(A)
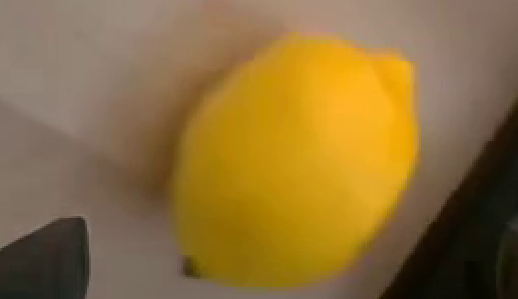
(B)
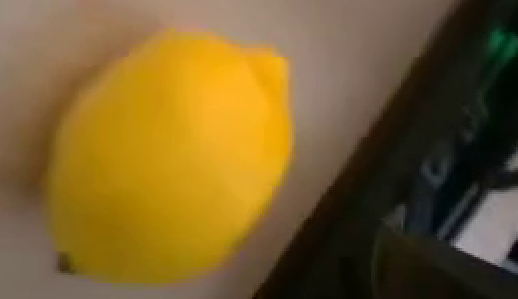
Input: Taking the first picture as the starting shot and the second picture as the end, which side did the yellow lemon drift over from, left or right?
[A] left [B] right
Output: B
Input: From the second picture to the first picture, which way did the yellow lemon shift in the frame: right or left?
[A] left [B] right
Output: B
